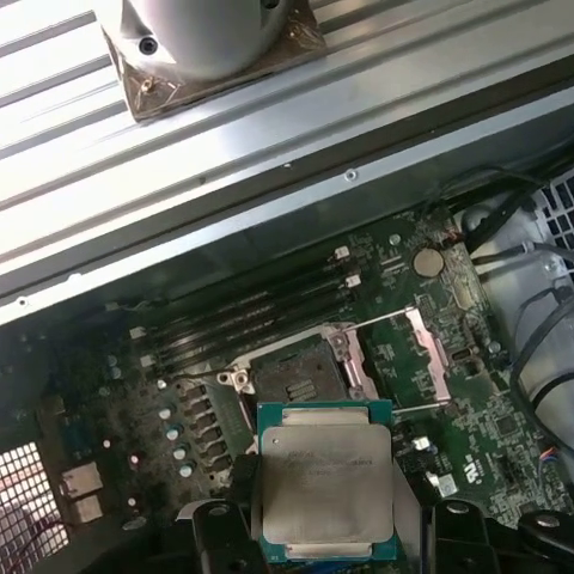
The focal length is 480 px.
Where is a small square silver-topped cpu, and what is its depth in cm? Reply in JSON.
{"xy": [327, 472], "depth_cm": 15.4}
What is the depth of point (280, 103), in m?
0.365
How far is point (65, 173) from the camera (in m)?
0.367
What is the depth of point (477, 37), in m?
0.362
